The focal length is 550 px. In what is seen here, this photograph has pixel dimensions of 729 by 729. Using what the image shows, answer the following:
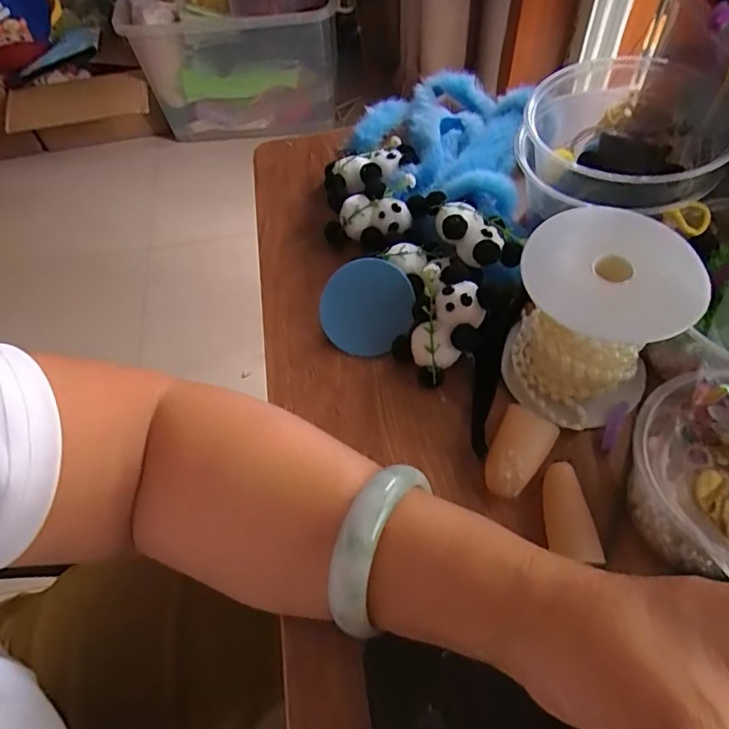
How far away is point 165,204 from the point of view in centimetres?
141.1

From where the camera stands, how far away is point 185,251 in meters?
1.380

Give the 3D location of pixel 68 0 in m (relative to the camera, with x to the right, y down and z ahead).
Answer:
(-0.776, -0.955, 1.432)

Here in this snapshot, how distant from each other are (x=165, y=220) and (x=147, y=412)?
1288mm

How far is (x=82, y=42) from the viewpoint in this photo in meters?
1.264

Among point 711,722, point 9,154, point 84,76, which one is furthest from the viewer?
point 9,154

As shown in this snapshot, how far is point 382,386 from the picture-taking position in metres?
0.317

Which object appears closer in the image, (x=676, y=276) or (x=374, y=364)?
(x=676, y=276)

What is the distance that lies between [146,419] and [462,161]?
259 mm

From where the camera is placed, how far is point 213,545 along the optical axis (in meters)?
0.239

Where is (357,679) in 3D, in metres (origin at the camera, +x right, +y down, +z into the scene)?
(-0.003, 0.135, 0.234)

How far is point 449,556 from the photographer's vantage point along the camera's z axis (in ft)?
0.649

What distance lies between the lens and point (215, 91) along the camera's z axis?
4.512 feet

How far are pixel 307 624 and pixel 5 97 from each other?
157.9cm

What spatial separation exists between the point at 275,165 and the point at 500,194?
0.574ft

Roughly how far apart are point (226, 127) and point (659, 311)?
143.7cm

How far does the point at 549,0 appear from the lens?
102.8 cm

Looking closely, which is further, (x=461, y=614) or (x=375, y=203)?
(x=375, y=203)

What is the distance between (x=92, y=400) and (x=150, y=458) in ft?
0.125

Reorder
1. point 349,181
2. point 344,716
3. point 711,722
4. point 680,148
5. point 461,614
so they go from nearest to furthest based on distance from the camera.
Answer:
point 711,722 → point 461,614 → point 344,716 → point 680,148 → point 349,181

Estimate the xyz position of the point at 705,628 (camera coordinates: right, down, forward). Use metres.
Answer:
(0.099, 0.077, 0.159)

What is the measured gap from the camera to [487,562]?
192mm

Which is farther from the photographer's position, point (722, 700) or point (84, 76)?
point (84, 76)
